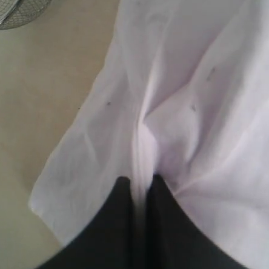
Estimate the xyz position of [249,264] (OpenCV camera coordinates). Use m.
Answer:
(0.065, 0.073, 0.171)

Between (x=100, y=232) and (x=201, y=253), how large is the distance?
1.02 inches

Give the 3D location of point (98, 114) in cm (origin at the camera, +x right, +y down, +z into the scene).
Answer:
(-3.8, -2.2, 31.8)

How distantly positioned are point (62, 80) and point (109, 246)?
1.070 feet

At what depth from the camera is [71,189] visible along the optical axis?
1.073ft

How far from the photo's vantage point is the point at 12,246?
1.241 ft

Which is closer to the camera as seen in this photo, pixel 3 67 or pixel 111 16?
pixel 111 16

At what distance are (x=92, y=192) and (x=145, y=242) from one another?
20.8cm

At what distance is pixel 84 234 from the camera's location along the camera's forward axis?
0.078 metres

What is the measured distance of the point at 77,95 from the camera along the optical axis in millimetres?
352

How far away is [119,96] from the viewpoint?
0.307 m

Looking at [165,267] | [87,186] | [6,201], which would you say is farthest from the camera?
[6,201]

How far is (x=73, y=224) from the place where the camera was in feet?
1.037

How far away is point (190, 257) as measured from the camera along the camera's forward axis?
6.8 centimetres

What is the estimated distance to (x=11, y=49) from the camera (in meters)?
0.458

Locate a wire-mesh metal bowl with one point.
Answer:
(4, 7)

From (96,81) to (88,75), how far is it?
0.062 feet

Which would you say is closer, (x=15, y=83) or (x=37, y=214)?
(x=37, y=214)
